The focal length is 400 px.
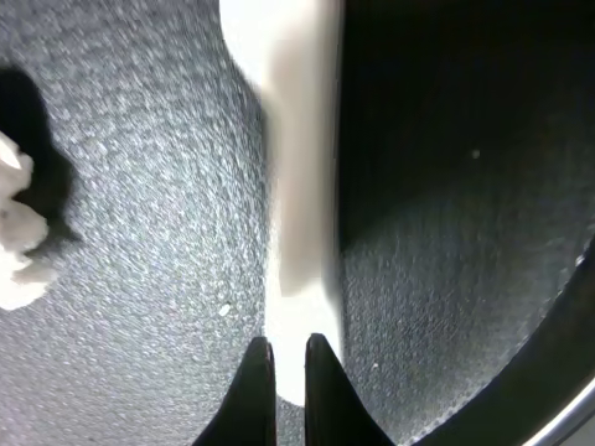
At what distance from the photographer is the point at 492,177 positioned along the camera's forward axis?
0.312 feet

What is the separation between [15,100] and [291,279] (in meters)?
0.079

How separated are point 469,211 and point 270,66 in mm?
59

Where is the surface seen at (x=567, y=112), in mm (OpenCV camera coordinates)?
(60, -25, 88)

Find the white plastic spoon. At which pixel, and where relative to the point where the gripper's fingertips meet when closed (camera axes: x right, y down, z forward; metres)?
(301, 185), offset (0.001, -0.044, 0.004)

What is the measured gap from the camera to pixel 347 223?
0.103m

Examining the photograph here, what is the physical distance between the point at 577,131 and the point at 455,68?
0.032 metres

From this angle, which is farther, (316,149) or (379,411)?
(379,411)

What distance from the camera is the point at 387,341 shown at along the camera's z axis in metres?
0.120

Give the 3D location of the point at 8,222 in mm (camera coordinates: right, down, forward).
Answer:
(-68, 0, 94)

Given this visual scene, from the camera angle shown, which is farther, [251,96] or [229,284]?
[229,284]

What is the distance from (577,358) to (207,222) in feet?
0.354

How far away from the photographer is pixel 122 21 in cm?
8.6

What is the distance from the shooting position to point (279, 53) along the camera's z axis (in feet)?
0.276

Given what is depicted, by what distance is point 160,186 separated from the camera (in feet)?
0.338

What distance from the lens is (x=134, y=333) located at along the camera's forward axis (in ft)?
0.405

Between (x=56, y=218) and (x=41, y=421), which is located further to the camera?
(x=41, y=421)

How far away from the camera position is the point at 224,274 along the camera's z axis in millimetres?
116
